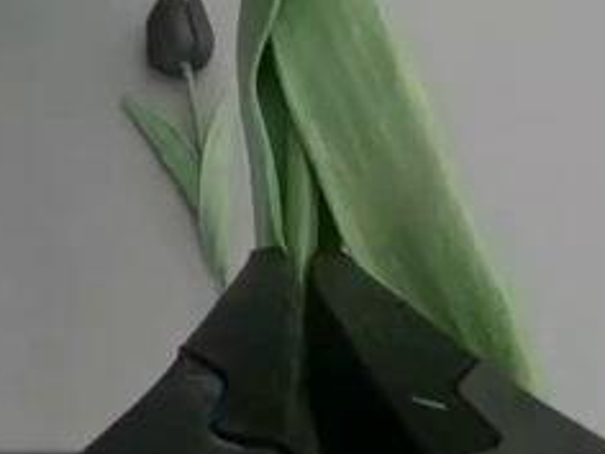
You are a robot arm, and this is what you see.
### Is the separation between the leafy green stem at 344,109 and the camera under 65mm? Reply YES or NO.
NO

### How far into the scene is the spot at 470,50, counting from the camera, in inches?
18.5in

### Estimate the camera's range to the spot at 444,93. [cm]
45.9cm

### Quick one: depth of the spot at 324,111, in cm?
11.3cm

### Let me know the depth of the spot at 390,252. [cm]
11.6cm

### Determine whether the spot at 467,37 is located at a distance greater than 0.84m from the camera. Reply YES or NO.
NO

